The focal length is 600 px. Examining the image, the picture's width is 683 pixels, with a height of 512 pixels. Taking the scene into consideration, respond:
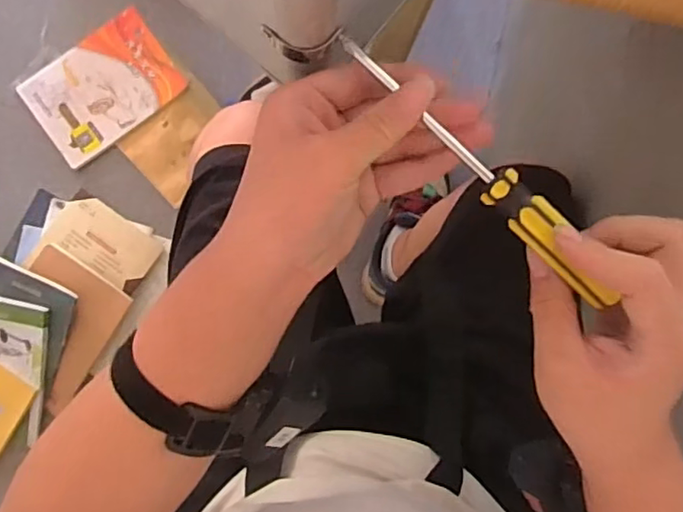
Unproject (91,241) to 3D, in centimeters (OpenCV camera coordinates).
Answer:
(-42.0, -2.5, 101.8)

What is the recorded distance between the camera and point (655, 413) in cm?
28.4

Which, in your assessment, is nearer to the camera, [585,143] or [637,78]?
[637,78]

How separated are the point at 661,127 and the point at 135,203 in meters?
0.835

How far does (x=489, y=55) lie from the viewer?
1.083 meters

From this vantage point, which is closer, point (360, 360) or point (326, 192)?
point (326, 192)

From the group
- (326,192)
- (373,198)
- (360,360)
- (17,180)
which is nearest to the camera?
(326,192)

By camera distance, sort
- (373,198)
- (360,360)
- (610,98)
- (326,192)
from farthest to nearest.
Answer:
(610,98) > (360,360) > (373,198) > (326,192)

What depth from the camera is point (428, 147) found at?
312 mm

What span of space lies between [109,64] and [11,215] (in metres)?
0.306

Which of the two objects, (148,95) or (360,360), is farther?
(148,95)

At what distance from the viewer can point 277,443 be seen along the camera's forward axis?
0.359m

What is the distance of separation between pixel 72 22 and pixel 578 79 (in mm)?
879

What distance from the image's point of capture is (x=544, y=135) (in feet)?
2.497

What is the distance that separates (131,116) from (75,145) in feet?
0.350

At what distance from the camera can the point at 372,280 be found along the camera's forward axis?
102.1 cm

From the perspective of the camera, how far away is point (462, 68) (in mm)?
1101

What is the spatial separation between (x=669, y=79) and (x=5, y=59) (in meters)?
1.026

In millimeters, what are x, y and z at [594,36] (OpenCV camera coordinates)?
(264, -229, 629)

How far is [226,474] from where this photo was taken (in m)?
0.501

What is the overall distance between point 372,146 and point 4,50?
1.021m

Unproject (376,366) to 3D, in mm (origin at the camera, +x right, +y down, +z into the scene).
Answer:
(30, 96, 523)

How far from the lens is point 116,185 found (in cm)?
104.3
